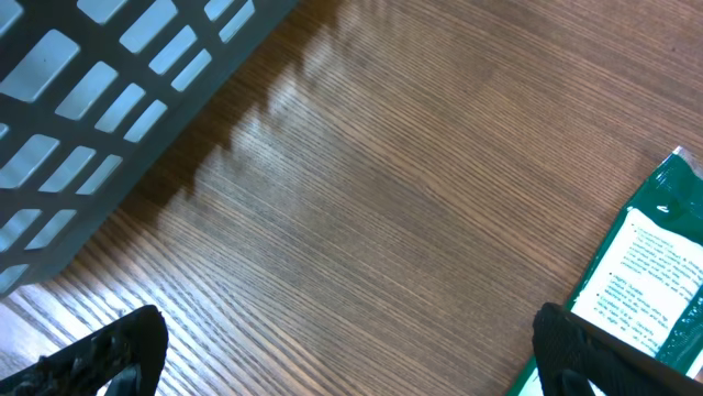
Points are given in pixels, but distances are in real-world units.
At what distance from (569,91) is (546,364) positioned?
212mm

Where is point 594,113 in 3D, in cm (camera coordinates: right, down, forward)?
(16.0, -5.6, 23.4)

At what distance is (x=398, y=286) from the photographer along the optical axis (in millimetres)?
223

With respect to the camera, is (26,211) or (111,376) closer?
(111,376)

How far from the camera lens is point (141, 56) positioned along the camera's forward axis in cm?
15.8

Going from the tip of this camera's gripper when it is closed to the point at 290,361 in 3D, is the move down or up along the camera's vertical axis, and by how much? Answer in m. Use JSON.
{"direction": "down", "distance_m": 0.066}

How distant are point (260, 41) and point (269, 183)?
100 mm

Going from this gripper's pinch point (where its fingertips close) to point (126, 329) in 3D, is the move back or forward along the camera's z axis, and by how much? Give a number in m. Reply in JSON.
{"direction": "back", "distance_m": 0.018}

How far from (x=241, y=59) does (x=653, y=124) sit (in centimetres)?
27.6

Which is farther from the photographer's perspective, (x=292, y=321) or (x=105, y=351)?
(x=292, y=321)

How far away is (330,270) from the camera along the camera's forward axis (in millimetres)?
226

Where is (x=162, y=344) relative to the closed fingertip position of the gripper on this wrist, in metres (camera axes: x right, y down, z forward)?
(-0.047, 0.003, -0.007)

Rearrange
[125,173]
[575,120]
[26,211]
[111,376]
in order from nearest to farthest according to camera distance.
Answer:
[111,376], [26,211], [125,173], [575,120]

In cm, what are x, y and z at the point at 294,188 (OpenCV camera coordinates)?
(-3.8, -0.7, 23.4)

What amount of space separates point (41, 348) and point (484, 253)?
0.289 m

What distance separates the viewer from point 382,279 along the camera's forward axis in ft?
0.734

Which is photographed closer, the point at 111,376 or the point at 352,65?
the point at 111,376

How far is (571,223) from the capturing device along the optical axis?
22.4cm

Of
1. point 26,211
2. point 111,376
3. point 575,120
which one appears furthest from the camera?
point 575,120

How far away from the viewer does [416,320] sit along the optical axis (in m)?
0.220

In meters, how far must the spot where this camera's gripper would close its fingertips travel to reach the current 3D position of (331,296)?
0.132

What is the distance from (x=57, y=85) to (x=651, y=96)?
12.91 inches

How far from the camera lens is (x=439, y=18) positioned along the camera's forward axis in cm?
24.7

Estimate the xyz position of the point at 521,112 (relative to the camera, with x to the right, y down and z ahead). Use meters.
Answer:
(0.111, -0.057, 0.235)

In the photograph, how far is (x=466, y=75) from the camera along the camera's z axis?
0.241 m

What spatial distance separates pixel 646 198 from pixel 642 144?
0.123 ft

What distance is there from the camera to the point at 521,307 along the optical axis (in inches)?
8.60
